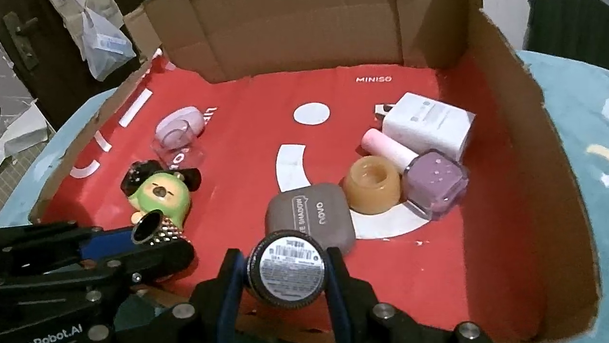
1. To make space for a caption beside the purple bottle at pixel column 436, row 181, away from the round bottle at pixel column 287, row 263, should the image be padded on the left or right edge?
right
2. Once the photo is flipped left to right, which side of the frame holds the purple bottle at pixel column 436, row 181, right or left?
left
